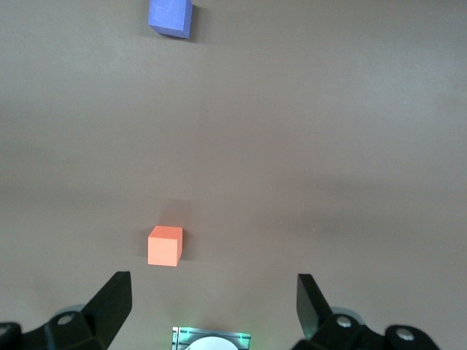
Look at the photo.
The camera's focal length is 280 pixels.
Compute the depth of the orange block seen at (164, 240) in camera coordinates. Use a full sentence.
Relative to the camera, the orange block seen at (164, 240) sits at a depth of 57.1 cm.

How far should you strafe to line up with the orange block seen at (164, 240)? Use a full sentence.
The sideways correction needed to align the end effector with the orange block seen at (164, 240) is 12.9 cm to the left.

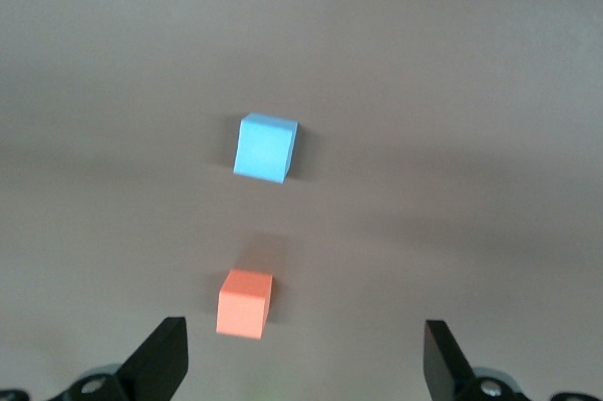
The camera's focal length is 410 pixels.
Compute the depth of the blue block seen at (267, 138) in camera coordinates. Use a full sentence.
Relative to the camera, the blue block seen at (267, 138) sits at a depth of 45.5 cm.

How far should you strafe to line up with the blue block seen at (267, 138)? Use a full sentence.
The sideways correction needed to align the end effector with the blue block seen at (267, 138) is 6.4 cm to the left.

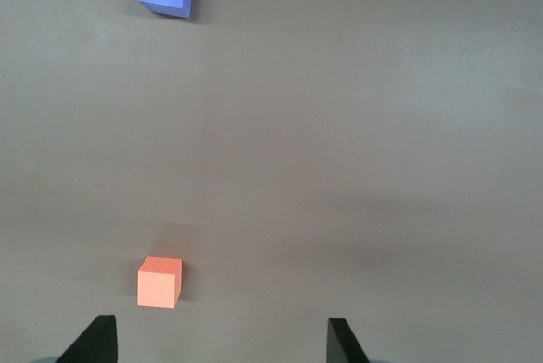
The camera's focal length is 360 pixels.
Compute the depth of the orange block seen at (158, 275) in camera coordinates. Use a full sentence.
Relative to the camera, the orange block seen at (158, 275) sits at a depth of 57.1 cm.

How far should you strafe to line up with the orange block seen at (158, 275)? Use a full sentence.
The sideways correction needed to align the end effector with the orange block seen at (158, 275) is 12.9 cm to the left.

